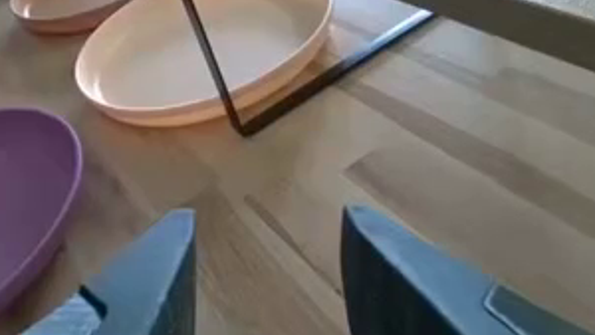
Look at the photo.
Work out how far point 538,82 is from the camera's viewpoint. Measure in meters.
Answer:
Estimated at 0.355 meters.
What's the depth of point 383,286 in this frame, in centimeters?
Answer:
I'd estimate 8.6 centimeters.
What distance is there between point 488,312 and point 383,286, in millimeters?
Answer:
Roughly 17 millimeters in a straight line.
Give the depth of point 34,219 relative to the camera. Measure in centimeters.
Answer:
It's 35.3 centimeters away.
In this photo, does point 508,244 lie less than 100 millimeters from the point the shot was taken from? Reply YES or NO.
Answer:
NO.
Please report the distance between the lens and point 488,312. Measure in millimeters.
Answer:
I'd estimate 72 millimeters.
